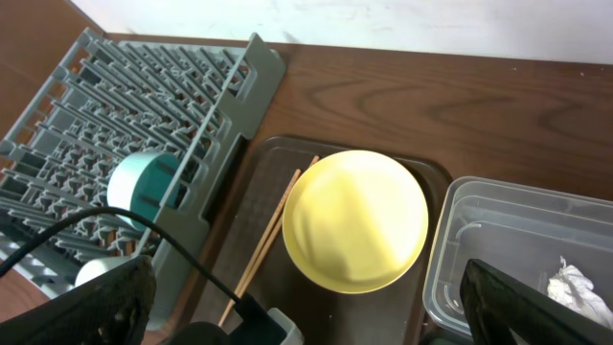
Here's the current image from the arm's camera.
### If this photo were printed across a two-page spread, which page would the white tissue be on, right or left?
right

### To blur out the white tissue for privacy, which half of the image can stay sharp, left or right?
left

